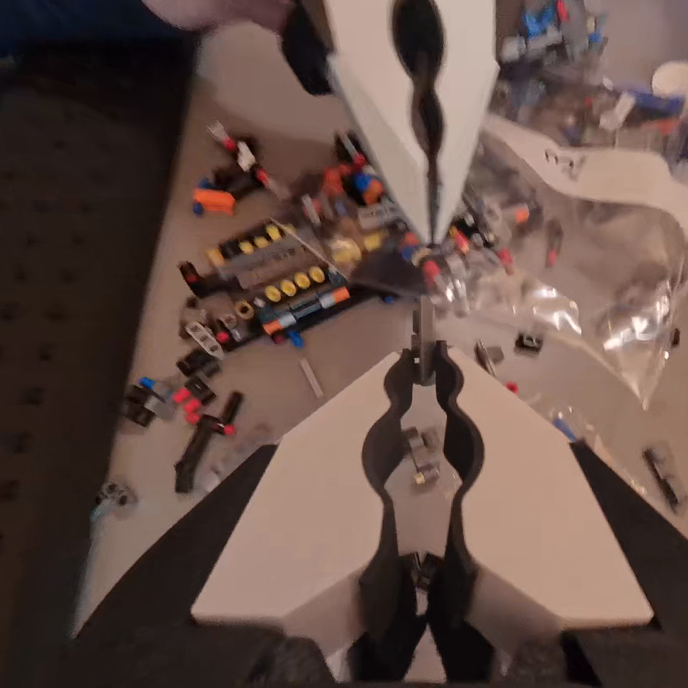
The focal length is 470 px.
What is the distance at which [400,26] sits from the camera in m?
0.191

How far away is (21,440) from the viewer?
0.753 feet

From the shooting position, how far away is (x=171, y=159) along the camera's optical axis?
32.2cm

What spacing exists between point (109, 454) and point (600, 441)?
0.828ft

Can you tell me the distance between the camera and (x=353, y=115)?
169mm

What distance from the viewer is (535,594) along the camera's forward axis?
0.059 m

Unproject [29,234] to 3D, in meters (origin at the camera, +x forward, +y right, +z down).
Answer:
(0.281, -0.156, -0.052)

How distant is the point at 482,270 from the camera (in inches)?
10.52

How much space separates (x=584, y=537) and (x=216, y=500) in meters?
0.062

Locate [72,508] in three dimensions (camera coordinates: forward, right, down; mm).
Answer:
(222, -116, 75)

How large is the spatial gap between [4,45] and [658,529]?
41.9 centimetres

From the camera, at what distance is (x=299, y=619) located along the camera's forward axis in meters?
0.061

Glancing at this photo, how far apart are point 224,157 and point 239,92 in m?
0.057

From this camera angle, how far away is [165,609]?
65 millimetres

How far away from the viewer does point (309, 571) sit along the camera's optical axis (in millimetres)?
67

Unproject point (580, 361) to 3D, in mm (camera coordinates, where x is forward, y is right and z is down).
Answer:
(252, 139, 11)
